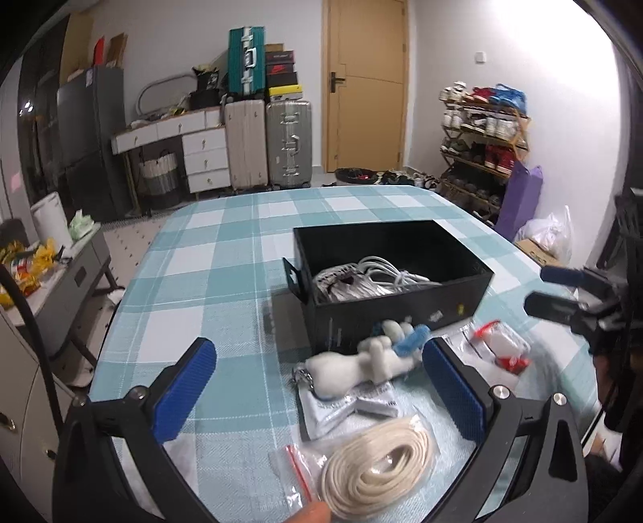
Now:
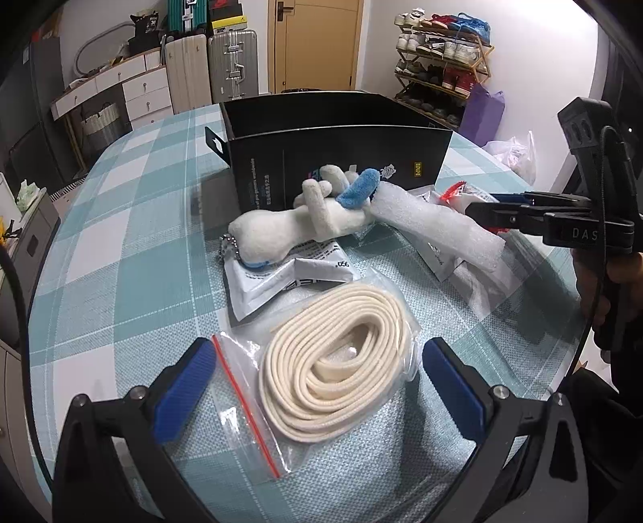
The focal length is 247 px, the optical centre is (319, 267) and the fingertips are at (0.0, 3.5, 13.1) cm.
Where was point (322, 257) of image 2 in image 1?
[376, 394]
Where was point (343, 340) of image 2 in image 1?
[384, 458]
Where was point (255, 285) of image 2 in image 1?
[326, 415]
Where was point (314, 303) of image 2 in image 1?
[367, 433]
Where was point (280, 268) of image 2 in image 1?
[345, 404]
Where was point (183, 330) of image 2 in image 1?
[261, 436]
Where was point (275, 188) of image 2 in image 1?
[344, 335]
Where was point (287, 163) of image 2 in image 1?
[358, 321]
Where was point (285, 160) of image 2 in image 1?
[357, 319]
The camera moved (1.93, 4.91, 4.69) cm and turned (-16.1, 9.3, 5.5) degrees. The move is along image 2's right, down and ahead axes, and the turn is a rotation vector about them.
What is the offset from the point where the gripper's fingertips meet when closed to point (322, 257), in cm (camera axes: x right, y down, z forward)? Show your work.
Same point in image 1: (376, 394)
Lens distortion: too large to triangulate
Depth ≈ 14.7 cm
Right of the camera = (x - centre x) * depth / focal length = (322 - 319) * 14.7 / 247 = 0.2 cm
Down from the camera = (y - centre y) * depth / focal length = (257 - 267) * 14.7 / 247 = -0.6 cm
Offset = (right, down, depth) - fingertips = (0.2, -0.6, 14.7) - (0.0, 3.5, 13.1) = (0.2, -4.1, 1.6) cm
Is that point where the fingertips would close? no
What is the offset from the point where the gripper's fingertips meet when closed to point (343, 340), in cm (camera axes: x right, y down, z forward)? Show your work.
Same point in image 1: (384, 458)
Lens distortion: too large to triangulate
Depth ≈ 11.6 cm
Right of the camera = (x - centre x) * depth / focal length = (343 - 319) * 11.6 / 247 = 1.1 cm
Down from the camera = (y - centre y) * depth / focal length = (340 - 267) * 11.6 / 247 = 3.4 cm
Offset = (right, down, depth) - fingertips = (1.1, 3.4, 11.6) - (0.0, 3.5, 13.1) = (1.1, -0.1, -1.5) cm
Is that point where the fingertips would close? yes
